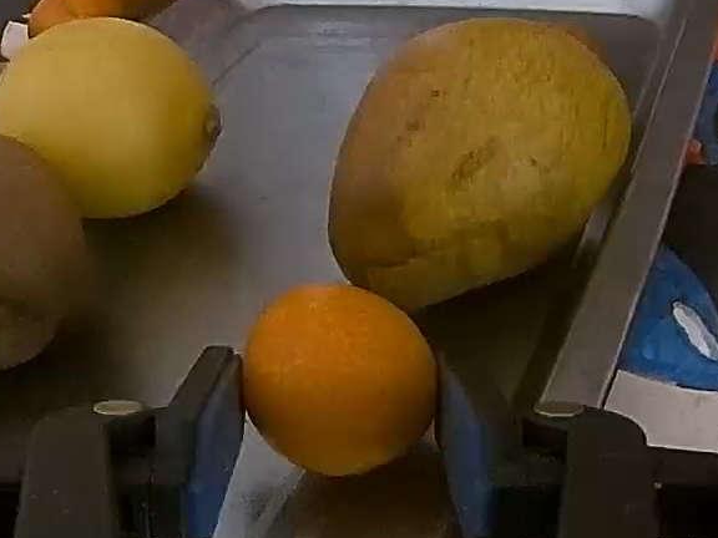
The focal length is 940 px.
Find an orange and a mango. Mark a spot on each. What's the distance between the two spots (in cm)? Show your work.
Orange: pixel (338, 376), depth ≈ 13.1 cm
Mango: pixel (479, 153), depth ≈ 17.2 cm
Difference in the image plane ≈ 4.1 cm
Depth difference = 17.2 - 13.1 = 4.1 cm
Straight-line distance = √(difference in the image plane² + depth difference²) = √(4.1² + 4.1²) = 5.8 cm
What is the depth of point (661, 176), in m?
0.20
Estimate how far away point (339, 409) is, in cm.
13.0
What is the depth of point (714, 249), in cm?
19.7
